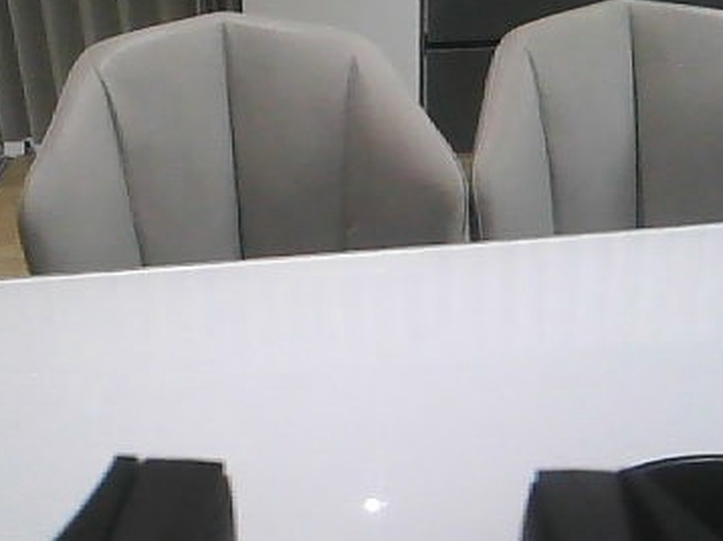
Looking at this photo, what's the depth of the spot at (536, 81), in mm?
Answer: 1197 mm
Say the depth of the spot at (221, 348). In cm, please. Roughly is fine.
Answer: 75 cm
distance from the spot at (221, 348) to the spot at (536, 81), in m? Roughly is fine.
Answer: 0.62 m
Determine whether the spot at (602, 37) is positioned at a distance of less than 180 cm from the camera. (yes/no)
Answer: Yes
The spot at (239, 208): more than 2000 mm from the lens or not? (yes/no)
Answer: No
